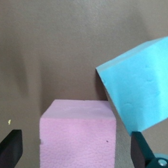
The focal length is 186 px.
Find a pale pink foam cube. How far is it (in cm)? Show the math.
Position in the image: (77, 140)
Edges: (40, 141), (115, 141)
Apparent size = 115 - 40 = 75 px
True size ≈ 5.8 cm
Distance from the camera = focal length × true size / apparent size = 186 × 5.8 / 75 = 14.4 cm
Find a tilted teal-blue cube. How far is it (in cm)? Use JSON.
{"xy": [147, 90], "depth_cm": 14.5}
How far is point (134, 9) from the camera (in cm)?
19.6
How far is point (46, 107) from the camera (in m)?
0.20
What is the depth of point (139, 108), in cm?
14.6
